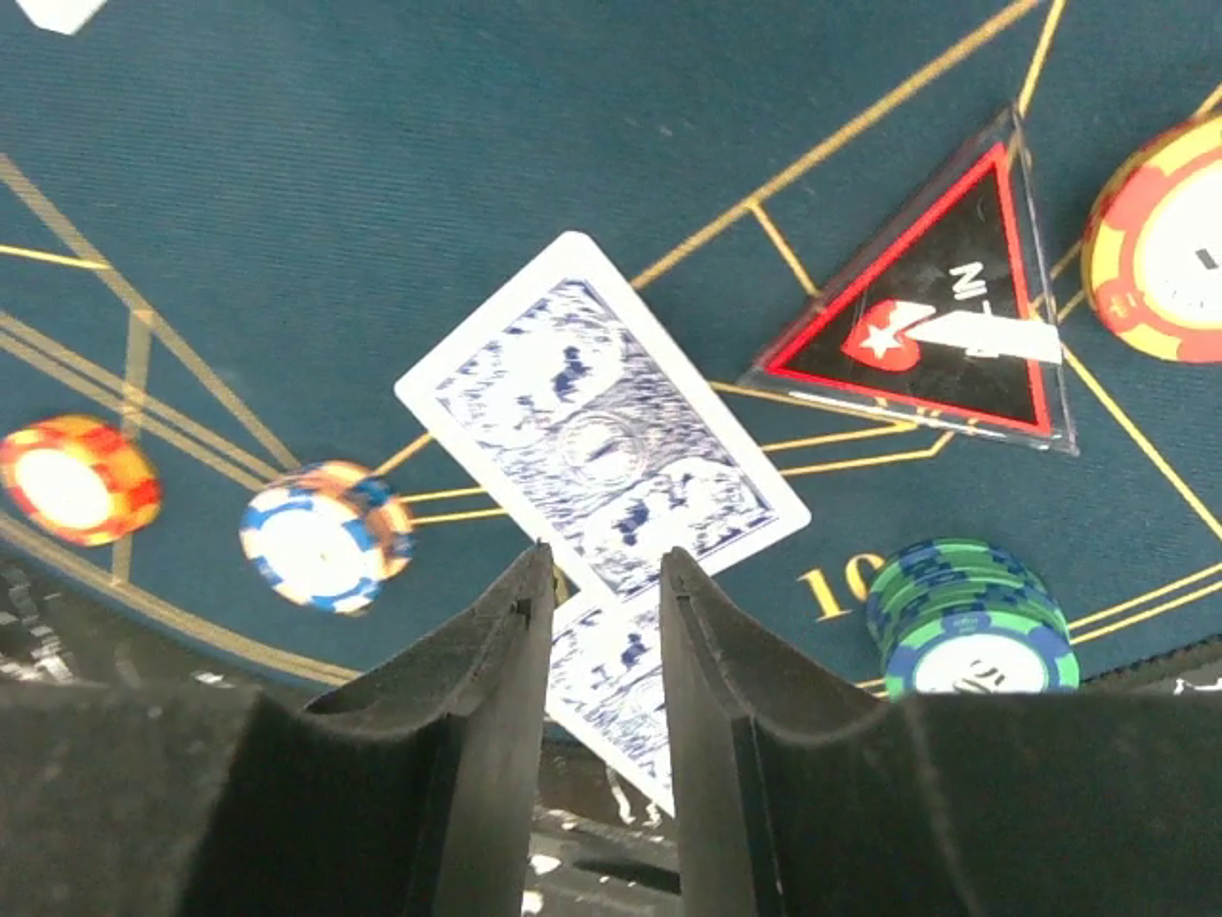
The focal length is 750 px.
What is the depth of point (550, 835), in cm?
28.8
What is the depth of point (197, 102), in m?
0.164
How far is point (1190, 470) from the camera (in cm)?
15.6
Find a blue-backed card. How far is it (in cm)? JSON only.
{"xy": [562, 396], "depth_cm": 18.0}
